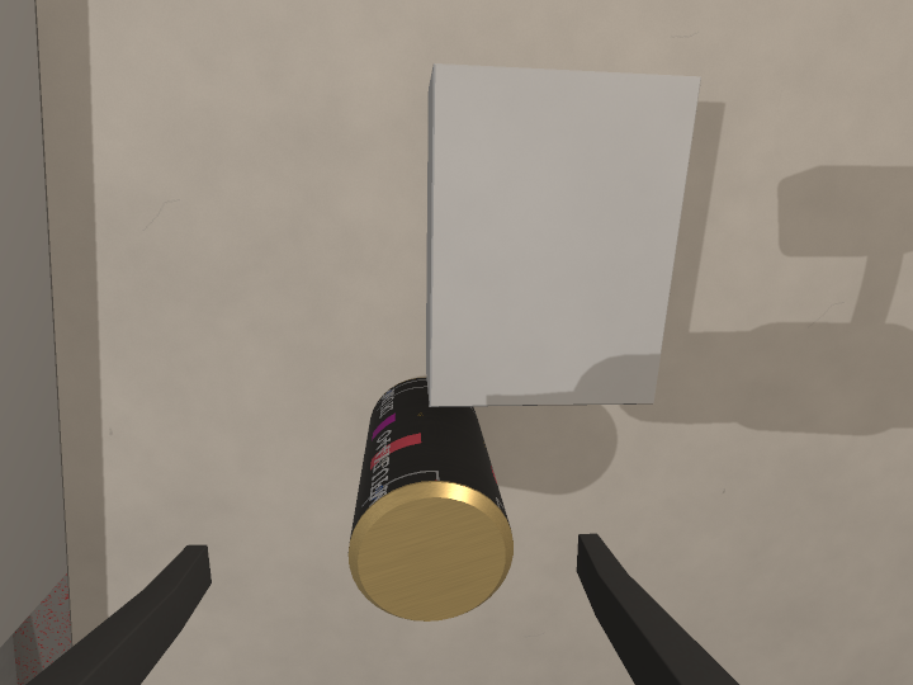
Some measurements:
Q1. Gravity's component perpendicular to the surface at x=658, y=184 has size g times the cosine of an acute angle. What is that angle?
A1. 0 deg

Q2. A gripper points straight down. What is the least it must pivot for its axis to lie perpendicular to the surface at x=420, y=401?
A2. 90 deg

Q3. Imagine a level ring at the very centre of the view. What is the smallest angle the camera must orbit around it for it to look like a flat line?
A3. 73 deg

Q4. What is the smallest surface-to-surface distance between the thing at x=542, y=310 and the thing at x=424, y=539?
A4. 0.004 m

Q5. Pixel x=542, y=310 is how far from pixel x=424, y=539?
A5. 0.114 m

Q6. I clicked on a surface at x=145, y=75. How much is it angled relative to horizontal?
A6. 0 deg

